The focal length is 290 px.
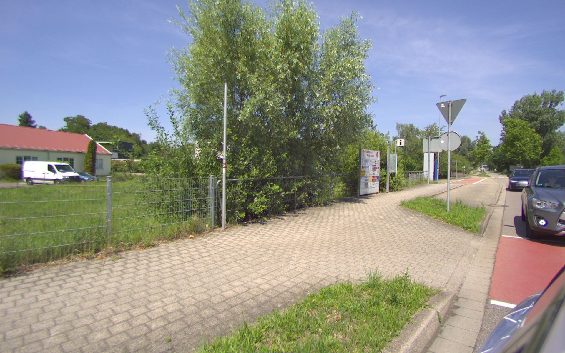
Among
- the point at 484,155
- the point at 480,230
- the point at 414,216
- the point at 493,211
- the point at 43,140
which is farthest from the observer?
the point at 484,155

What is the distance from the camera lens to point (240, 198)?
790 cm

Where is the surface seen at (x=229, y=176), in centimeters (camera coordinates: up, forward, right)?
(-8, 726, -123)

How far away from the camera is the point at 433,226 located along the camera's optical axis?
746 cm

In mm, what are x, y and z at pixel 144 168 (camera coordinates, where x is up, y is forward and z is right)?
(134, 8081, -3727)

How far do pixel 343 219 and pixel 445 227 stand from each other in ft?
8.31

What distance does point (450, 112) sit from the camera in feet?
29.1

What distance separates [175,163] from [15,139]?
42.7 m

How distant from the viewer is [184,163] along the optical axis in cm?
735

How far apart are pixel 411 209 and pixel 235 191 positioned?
596 centimetres

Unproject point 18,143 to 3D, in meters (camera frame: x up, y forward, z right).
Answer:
(3.52, 36.22, -32.22)

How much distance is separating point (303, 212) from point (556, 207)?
18.0ft

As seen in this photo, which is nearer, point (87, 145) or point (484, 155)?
point (87, 145)

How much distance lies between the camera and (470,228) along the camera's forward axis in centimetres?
720

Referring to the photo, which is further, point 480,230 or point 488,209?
point 488,209

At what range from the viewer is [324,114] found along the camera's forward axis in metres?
9.24

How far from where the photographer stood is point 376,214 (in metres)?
8.63

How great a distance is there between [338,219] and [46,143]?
46.6 meters

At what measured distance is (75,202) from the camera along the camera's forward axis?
16.6m

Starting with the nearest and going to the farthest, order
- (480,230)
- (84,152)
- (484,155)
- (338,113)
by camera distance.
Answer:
(480,230) → (338,113) → (84,152) → (484,155)

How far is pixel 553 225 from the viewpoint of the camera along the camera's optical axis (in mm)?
5856

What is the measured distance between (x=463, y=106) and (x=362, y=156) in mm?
5040

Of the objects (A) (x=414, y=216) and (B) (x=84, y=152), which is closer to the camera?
(A) (x=414, y=216)
